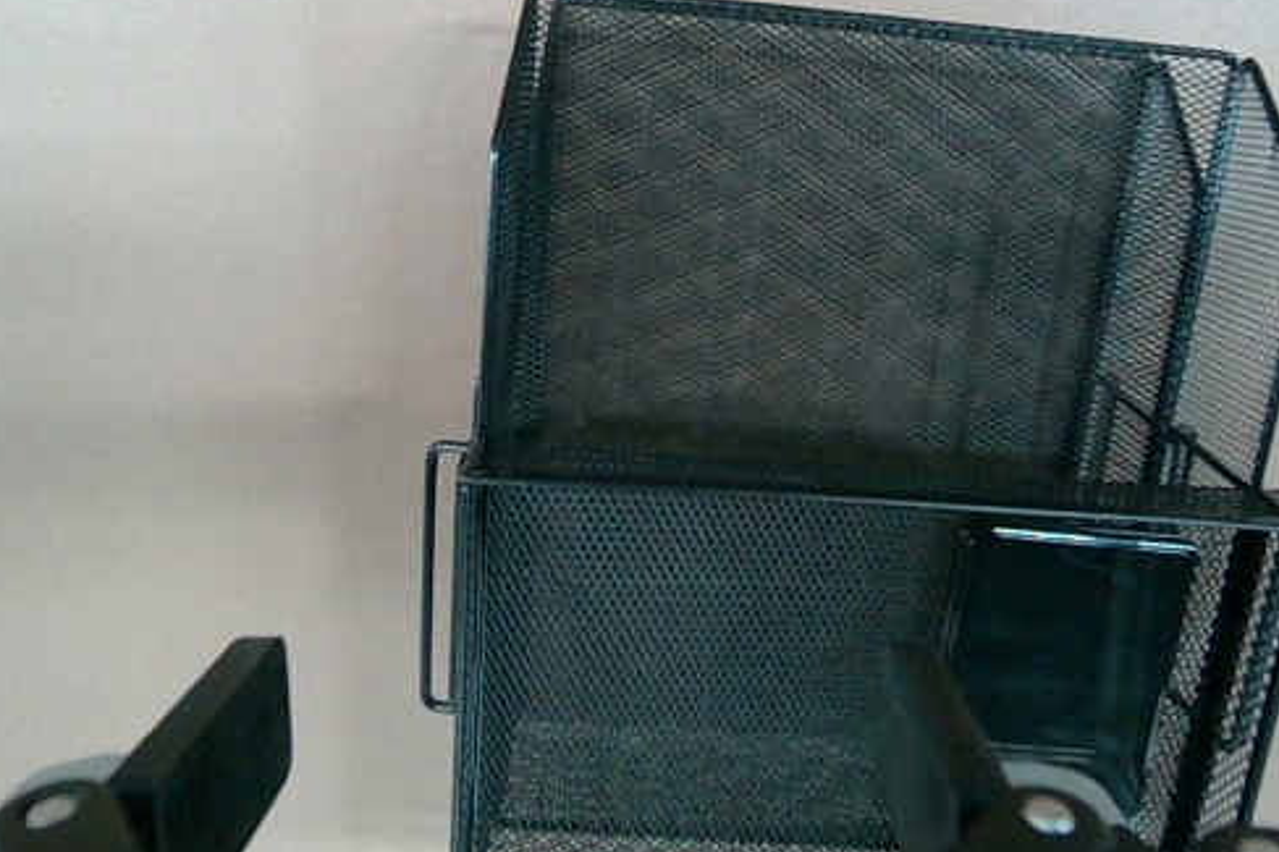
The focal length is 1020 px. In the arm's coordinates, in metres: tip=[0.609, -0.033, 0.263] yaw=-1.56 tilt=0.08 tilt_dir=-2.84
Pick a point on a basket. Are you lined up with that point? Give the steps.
Basket: pixel (866, 22)
Spot straight below the gripper: (614, 323)
Error right in the picture ~ 0.094 m
Error up in the picture ~ 0.118 m
Picture right, in the arm's axes = (cos(yaw), sin(yaw)) = (cos(-1.56), sin(-1.56)) = (0.011, -1.000)
Picture up, in the arm's axes = (-sin(yaw), cos(yaw)) = (1.000, 0.011)
Move = error right * picture right + error up * picture up = 0.094 * (0.011, -1.000) + 0.118 * (1.000, 0.011) = (0.119, -0.093) m
Target = tip + move = (0.609, -0.033) + (0.119, -0.093) = (0.728, -0.126) m
Length of the move = sqrt(0.119**2 + (-0.093)**2) = 0.151 m
Lined up (within 0.02 m)? 0.151 >= 0.02, so no
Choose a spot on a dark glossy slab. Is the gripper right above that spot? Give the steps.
Dark glossy slab: pixel (1070, 638)
Spot straight below the gripper: (614, 323)
Error right in the picture ~ 0.139 m
Error up in the picture ~ -0.074 m
Picture right, in the arm's axes = (cos(yaw), sin(yaw)) = (cos(-1.56), sin(-1.56)) = (0.011, -1.000)
Picture up, in the arm's axes = (-sin(yaw), cos(yaw)) = (1.000, 0.011)
Move = error right * picture right + error up * picture up = 0.139 * (0.011, -1.000) + (-0.074) * (1.000, 0.011) = (-0.072, -0.140) m
Target = tip + move = (0.609, -0.033) + (-0.072, -0.140) = (0.537, -0.173) m
Length of the move = sqrt((-0.072)**2 + (-0.140)**2) = 0.157 m
Lined up (within 0.02 m)? 0.157 >= 0.02, so no
